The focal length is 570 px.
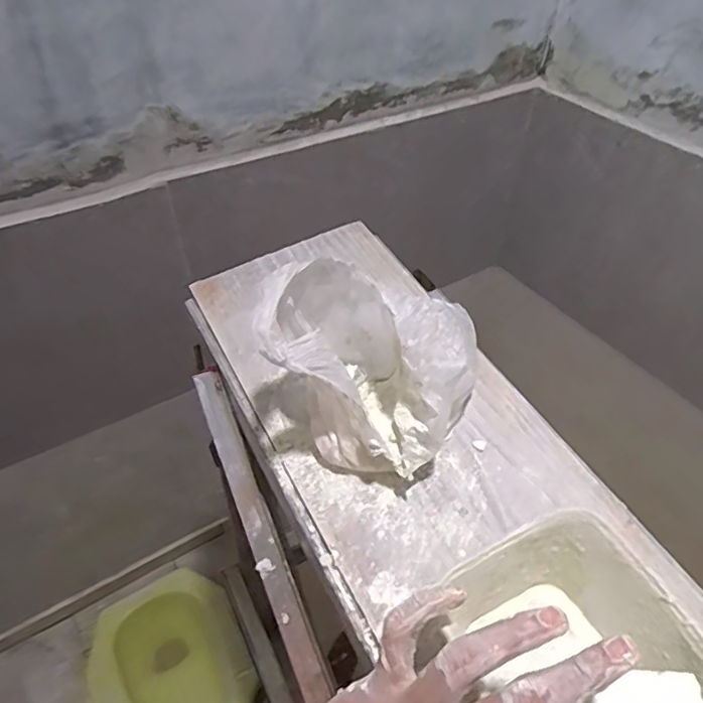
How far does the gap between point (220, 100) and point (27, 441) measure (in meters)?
0.69

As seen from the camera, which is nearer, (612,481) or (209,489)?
(612,481)

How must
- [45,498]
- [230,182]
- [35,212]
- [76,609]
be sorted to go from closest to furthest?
[35,212] → [230,182] → [45,498] → [76,609]

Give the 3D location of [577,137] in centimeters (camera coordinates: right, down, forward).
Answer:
(45.8, -43.3, 115.8)

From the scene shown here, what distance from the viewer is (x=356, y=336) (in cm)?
46.2

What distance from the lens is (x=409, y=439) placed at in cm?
41.2

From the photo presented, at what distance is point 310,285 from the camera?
16.60 inches

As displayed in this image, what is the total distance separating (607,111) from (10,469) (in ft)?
4.43

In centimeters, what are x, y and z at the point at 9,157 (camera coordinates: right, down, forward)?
(-47.1, -26.7, 78.8)

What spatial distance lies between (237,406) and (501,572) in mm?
270

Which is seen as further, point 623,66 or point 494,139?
point 494,139

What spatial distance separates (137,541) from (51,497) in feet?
0.90

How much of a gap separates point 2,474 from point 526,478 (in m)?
1.07

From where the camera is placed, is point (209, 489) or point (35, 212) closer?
point (35, 212)

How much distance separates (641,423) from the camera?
125.9 cm

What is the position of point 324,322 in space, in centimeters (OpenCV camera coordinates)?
(-2.1, -2.3, 45.1)

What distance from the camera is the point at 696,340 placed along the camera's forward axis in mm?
1128

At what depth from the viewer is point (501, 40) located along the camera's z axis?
1104 millimetres

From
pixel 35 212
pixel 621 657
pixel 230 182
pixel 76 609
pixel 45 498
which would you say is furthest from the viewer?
pixel 76 609

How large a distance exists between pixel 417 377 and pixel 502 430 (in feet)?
0.37

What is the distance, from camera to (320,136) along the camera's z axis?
1013 millimetres

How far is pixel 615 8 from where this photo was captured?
1.04m

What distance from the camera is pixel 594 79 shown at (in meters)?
1.11
